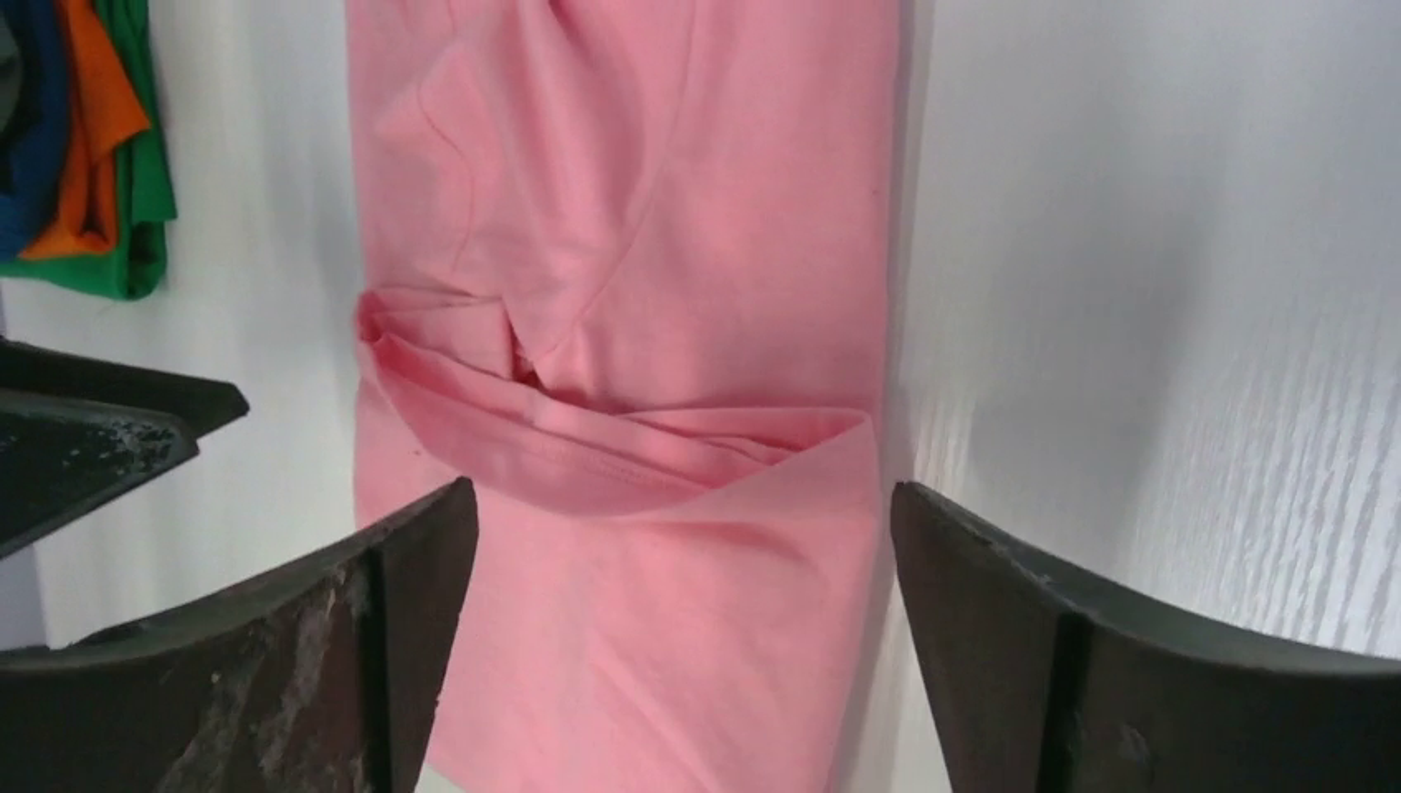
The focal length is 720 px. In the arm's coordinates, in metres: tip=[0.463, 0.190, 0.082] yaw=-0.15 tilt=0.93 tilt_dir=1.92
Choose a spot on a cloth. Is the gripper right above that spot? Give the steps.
Cloth: pixel (625, 149)
Where the gripper would land: (786, 464)
Offset right in the image: about -0.051 m
Offset up in the image: about 0.088 m
Image right, in the arm's axes = (cos(yaw), sin(yaw)) = (cos(-0.15), sin(-0.15)) = (0.989, -0.149)
Image up, in the arm's axes = (-sin(yaw), cos(yaw)) = (0.149, 0.989)
Move = offset right * image right + offset up * image up = -0.051 * (0.989, -0.149) + 0.088 * (0.149, 0.989) = (-0.037, 0.095) m
New position = tip + move = (0.463, 0.190) + (-0.037, 0.095) = (0.426, 0.285) m
Distance to move = sqrt((-0.037)^2 + 0.095^2) = 0.102 m
Lined up (within 0.02 m)? 0.102 >= 0.02, so no
